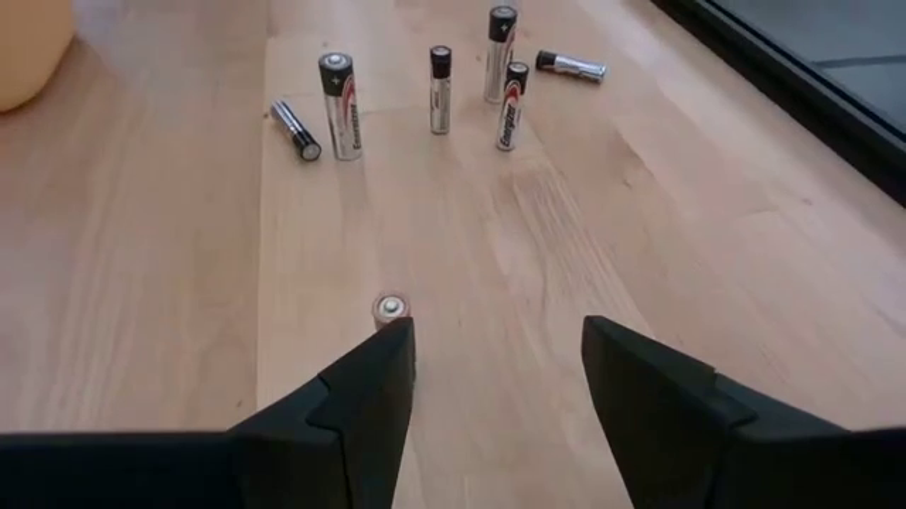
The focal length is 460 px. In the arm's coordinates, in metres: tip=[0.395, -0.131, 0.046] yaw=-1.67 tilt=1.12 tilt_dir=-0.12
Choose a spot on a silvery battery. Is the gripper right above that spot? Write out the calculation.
Silvery battery: pixel (517, 69)
Going straight down, the gripper lands at: (482, 418)
Offset right in the image ≈ 0.017 m
Offset up in the image ≈ 0.137 m
Image right, in the arm's axes = (cos(yaw), sin(yaw)) = (cos(-1.67), sin(-1.67)) = (-0.099, -0.995)
Image up, in the arm's axes = (-sin(yaw), cos(yaw)) = (0.995, -0.099)
Move = offset right × image right + offset up × image up = 0.017 × (-0.099, -0.995) + 0.137 × (0.995, -0.099) = (0.135, -0.030) m
Goal = tip + move = (0.395, -0.131) + (0.135, -0.030) = (0.530, -0.161) m
Distance to move = √(0.135² + (-0.030)²) = 0.138 m
Lined up (within 0.02 m)? 0.138 ≥ 0.02, so no
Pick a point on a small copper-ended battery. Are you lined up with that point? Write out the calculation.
Small copper-ended battery: pixel (391, 306)
Going straight down, the gripper lands at: (482, 418)
Offset right in the image ≈ -0.027 m
Offset up in the image ≈ 0.012 m
Image right, in the arm's axes = (cos(yaw), sin(yaw)) = (cos(-1.67), sin(-1.67)) = (-0.099, -0.995)
Image up, in the arm's axes = (-sin(yaw), cos(yaw)) = (0.995, -0.099)
Move = offset right × image right + offset up × image up = -0.027 × (-0.099, -0.995) + 0.012 × (0.995, -0.099) = (0.015, 0.026) m
Goal = tip + move = (0.395, -0.131) + (0.015, 0.026) = (0.410, -0.105) m
Distance to move = √(0.015² + 0.026²) = 0.030 m
Lined up (within 0.02 m)? 0.030 ≥ 0.02, so no
